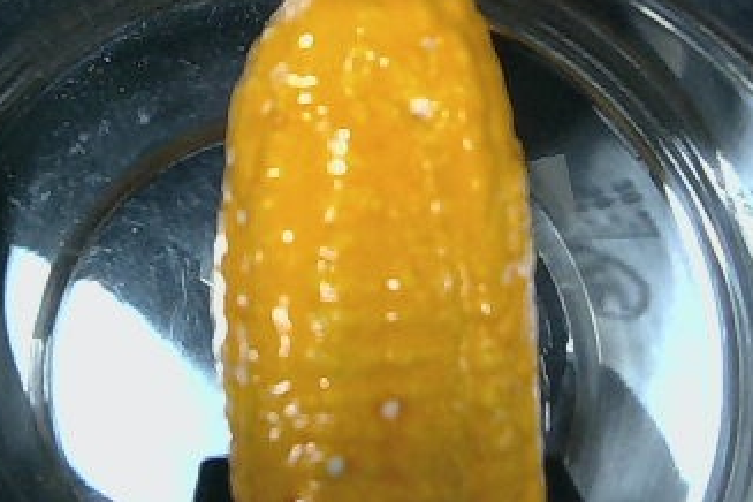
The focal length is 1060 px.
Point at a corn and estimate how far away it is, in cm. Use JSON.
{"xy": [376, 325], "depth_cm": 12.7}
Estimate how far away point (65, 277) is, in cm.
25.2
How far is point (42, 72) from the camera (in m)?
0.222
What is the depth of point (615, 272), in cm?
24.1
